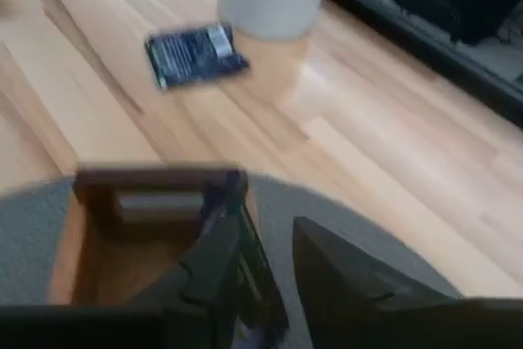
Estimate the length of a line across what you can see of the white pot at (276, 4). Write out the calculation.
Actual size ≈ 8.9 cm
Endpoints: (218, 4), (318, 4)
Size in the image = 318 − 218 = 100 px
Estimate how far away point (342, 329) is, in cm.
7.1
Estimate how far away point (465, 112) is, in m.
0.290
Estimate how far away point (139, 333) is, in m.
0.035
